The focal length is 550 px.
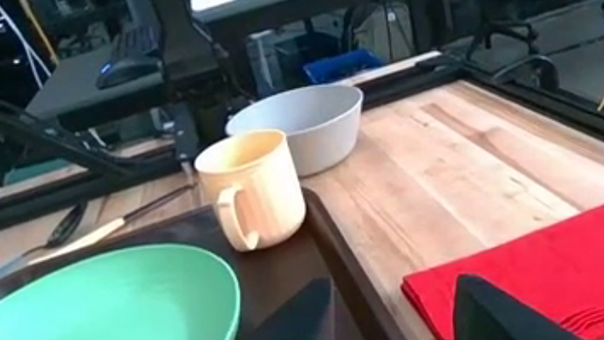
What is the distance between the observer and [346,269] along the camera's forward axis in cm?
42.2

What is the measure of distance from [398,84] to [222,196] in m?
0.443

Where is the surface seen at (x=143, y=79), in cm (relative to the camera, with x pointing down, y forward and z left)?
(-16.9, 107.0, 29.4)

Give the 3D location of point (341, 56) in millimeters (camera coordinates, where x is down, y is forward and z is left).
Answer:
(-687, 3420, -248)

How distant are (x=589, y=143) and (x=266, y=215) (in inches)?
13.01

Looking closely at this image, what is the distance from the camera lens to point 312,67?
11.266 ft

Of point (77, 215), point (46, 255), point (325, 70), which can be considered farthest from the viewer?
point (325, 70)

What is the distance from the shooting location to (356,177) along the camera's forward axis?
609 mm

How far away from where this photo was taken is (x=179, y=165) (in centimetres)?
77.0

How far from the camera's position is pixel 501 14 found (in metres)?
3.538

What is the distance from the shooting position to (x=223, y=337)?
38.2 cm

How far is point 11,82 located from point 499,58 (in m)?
3.101

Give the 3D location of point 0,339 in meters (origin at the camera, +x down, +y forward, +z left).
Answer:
(0.139, 0.457, 0.245)

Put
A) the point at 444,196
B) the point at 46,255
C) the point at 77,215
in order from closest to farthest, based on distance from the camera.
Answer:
1. the point at 444,196
2. the point at 46,255
3. the point at 77,215

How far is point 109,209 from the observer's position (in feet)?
2.334

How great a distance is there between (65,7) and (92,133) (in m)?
3.017

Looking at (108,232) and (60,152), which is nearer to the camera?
(108,232)

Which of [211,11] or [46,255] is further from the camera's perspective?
[211,11]

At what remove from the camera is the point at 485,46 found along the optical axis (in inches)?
139.53

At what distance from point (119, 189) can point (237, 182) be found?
0.342 metres

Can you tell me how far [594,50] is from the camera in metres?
3.235

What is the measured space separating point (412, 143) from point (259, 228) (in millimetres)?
243

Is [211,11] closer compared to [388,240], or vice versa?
[388,240]
